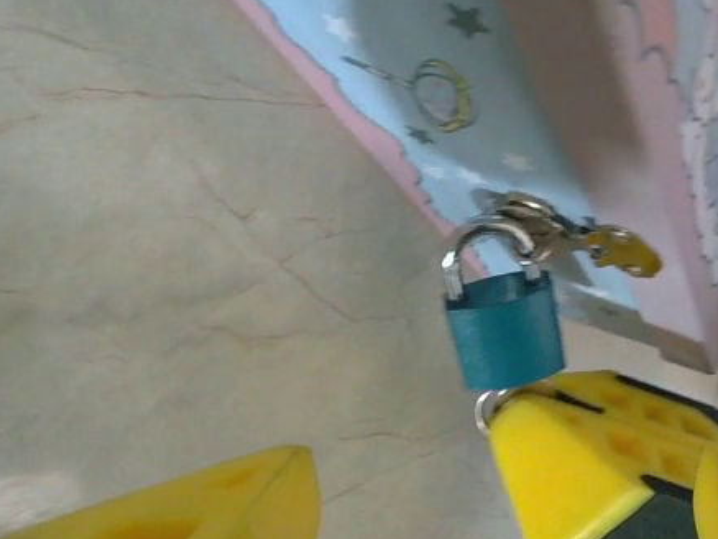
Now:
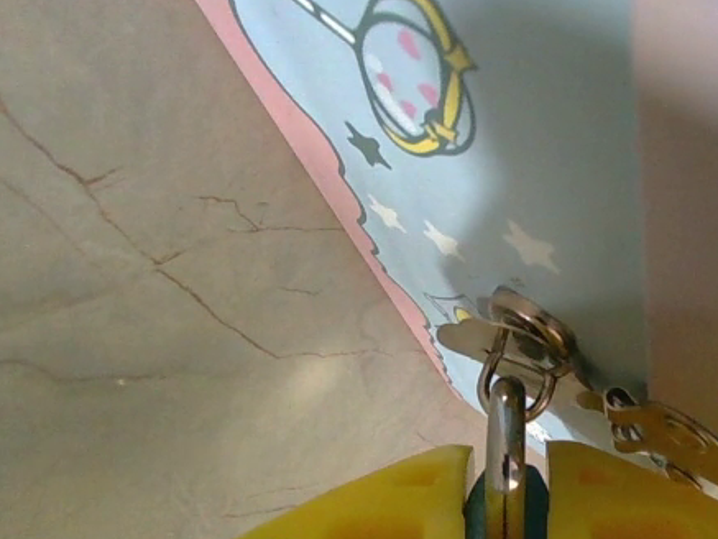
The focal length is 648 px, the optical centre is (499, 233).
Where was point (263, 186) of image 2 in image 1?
[329, 207]
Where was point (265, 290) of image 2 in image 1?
[340, 274]
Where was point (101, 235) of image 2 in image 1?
[252, 249]
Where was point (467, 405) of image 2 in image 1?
hidden
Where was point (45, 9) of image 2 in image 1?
[217, 129]
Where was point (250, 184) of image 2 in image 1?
[322, 207]
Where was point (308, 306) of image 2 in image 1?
[366, 284]
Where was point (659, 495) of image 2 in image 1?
on the gripper
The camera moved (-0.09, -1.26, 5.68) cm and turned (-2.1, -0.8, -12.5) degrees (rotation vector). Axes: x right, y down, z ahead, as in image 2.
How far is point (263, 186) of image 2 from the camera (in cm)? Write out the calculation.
Same point in image 1: (329, 207)
Lens distortion: small
Corrected for the turn = (329, 207) rotated by (2.1, 0.8, 12.5) degrees = (350, 148)
Disparity in x = 350 - 263 = 87 px
Pixels from centre = 350 - 499 = -149 px
Depth = (focal length × move right - pixels from centre × move ahead) / disparity = (648 × (-0.09) - (-149) × 5.68) / 87 = (-58.32 - (-846.32)) / 87 = 788 / 87 = 9.1 cm
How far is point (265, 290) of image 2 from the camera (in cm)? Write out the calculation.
Same point in image 1: (340, 274)
Lens distortion: small
Corrected for the turn = (340, 274) rotated by (2.1, 0.8, 12.5) degrees = (347, 216)
Disparity in x = 347 - 265 = 82 px
Pixels from centre = 347 - 499 = -152 px
Depth = (focal length × move right - pixels from centre × move ahead) / disparity = (648 × (-0.09) - (-152) × 5.68) / 82 = (-58.32 - (-863.36)) / 82 = 805.04 / 82 = 9.8 cm
